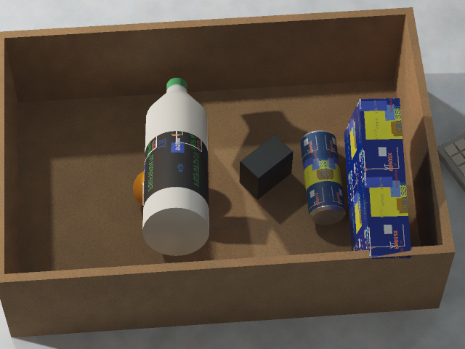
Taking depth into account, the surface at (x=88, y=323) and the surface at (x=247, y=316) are 0.22 metres apart.
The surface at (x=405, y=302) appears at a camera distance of 2.08 metres.
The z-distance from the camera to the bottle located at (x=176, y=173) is 1.99 metres.
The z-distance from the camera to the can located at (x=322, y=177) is 2.15 metres.
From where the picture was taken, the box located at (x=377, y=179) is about 1.98 metres away.
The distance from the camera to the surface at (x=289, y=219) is 2.17 metres.
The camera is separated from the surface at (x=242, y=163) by 2.15 metres.
